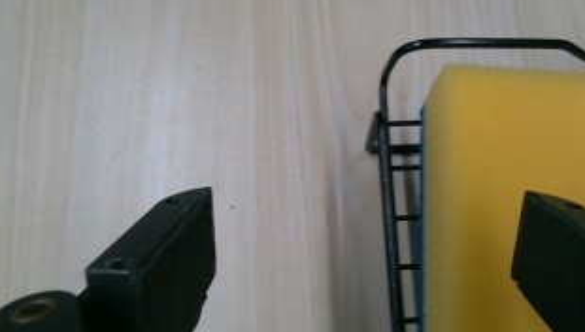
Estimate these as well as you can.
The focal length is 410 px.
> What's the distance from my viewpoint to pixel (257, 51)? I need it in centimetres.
Looks like 20.2 centimetres.
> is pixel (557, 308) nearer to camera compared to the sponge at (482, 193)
yes
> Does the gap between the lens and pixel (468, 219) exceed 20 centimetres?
no
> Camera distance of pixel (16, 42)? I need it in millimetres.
209 millimetres or so.
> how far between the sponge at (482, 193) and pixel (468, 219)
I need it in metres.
Just about 0.009 metres.
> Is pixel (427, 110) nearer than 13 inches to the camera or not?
yes
